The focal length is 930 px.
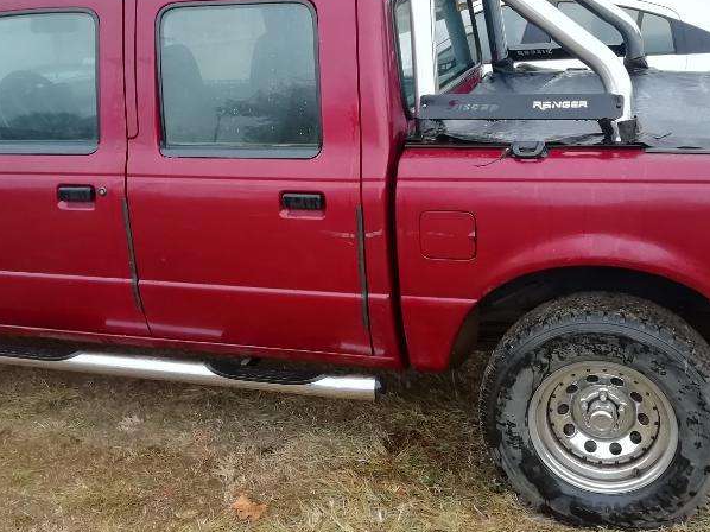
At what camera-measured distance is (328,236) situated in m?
3.19

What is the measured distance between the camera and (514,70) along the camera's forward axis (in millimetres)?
4474

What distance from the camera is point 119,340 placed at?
12.3 ft

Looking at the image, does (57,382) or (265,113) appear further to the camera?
(57,382)

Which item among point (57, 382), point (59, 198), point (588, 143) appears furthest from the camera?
point (57, 382)

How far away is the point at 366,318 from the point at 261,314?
412 millimetres

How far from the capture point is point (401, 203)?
308 cm

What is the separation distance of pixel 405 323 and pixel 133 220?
108 centimetres

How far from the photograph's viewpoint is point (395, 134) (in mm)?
3153

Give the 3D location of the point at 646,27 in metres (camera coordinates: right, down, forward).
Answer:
(2.03, -1.66, 6.42)

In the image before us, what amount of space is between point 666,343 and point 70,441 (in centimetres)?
249

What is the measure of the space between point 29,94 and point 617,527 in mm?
2718

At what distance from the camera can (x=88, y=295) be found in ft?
12.0

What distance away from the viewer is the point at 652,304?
3107 millimetres

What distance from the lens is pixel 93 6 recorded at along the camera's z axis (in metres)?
3.46

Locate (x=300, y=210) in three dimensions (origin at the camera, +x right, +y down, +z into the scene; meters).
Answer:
(-0.19, -0.19, 3.21)

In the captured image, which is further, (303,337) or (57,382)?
(57,382)

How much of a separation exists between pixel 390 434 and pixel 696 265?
155 cm

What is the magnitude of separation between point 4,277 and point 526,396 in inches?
83.4

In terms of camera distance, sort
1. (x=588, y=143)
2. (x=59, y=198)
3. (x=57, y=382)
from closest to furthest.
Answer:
1. (x=588, y=143)
2. (x=59, y=198)
3. (x=57, y=382)

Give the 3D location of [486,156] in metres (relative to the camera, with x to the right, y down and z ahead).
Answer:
(0.43, -0.36, 3.02)

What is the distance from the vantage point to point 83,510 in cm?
352

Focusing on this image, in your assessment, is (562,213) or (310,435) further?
(310,435)
